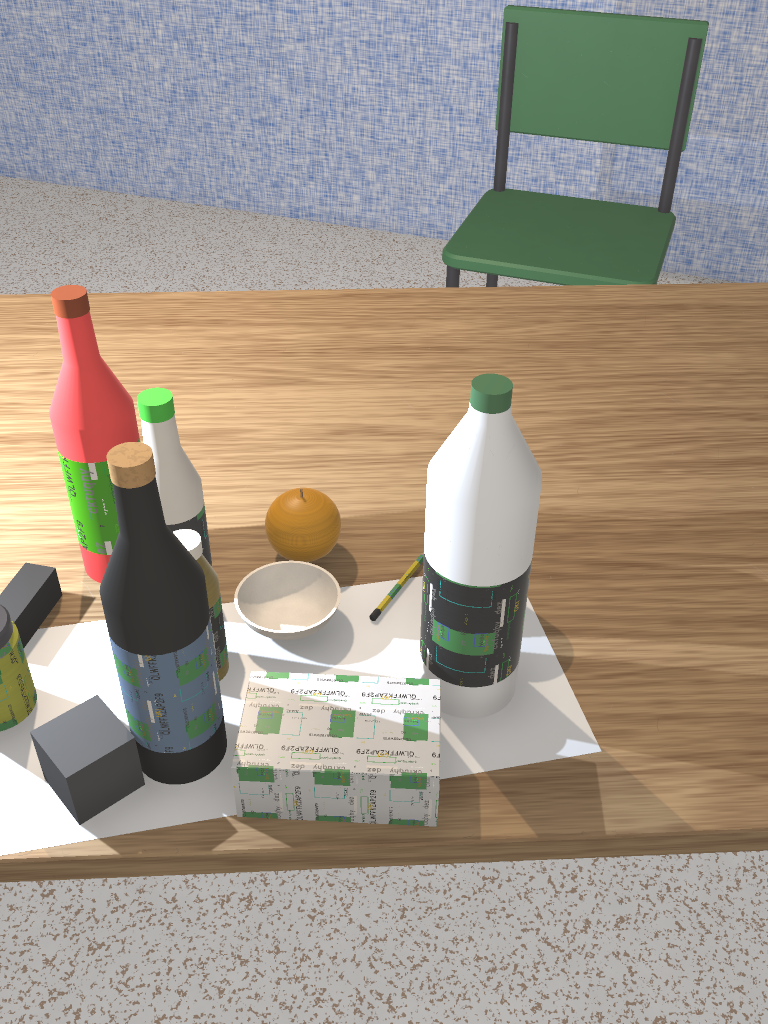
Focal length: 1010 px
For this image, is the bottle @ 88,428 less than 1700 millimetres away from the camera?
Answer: yes
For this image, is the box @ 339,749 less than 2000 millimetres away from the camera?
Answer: yes
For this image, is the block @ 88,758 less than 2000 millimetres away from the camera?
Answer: yes
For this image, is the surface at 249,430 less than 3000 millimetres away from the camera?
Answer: yes
